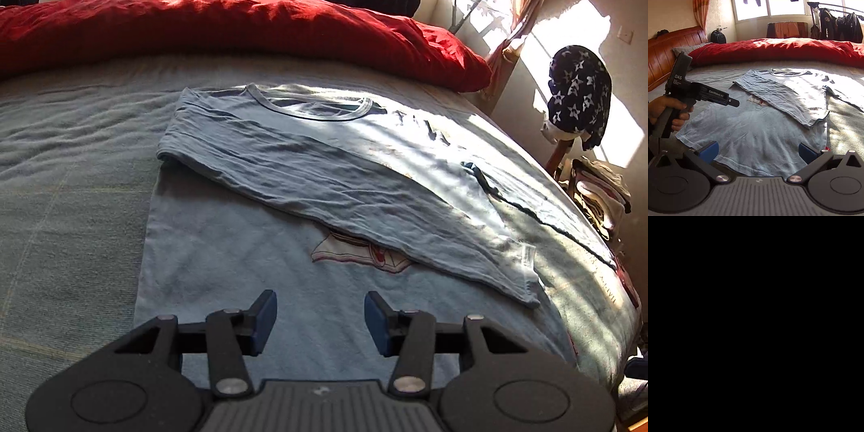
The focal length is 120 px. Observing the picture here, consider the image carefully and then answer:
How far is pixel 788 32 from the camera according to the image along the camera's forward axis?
5.225ft

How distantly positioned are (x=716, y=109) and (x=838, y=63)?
2.612 feet

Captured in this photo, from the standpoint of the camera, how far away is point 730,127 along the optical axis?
1.005ft

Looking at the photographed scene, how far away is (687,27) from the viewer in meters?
1.270

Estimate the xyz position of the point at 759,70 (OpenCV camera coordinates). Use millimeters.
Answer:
(16, -204, 659)

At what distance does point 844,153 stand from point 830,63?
70.3 cm

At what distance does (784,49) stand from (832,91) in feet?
1.774

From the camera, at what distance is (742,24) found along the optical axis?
2318 mm

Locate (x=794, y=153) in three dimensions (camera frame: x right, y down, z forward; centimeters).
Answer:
(7.4, 8.7, 22.1)

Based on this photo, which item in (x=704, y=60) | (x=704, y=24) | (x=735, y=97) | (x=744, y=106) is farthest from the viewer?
(x=704, y=24)

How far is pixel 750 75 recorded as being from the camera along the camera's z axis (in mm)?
581

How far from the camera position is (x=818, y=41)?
31.88 inches

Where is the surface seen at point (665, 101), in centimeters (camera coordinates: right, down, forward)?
(-18.8, -1.7, 20.9)

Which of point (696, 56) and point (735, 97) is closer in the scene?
point (735, 97)

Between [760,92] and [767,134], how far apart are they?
19.3cm

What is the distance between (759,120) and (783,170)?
14.6cm

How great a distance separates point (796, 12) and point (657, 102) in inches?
106.24

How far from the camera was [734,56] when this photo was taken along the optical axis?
3.016 ft

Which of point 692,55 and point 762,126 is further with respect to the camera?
point 692,55

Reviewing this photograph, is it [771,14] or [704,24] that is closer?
[704,24]

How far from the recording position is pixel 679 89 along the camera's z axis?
21.6 centimetres

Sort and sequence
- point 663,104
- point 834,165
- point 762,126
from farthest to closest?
point 762,126, point 663,104, point 834,165

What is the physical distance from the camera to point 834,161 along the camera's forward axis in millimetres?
72
